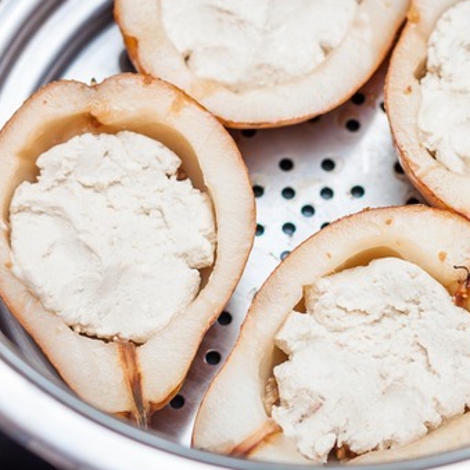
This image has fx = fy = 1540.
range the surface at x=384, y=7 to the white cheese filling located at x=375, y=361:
4.2 in
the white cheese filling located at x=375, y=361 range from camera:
15.6 in
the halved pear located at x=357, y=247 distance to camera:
15.9 in
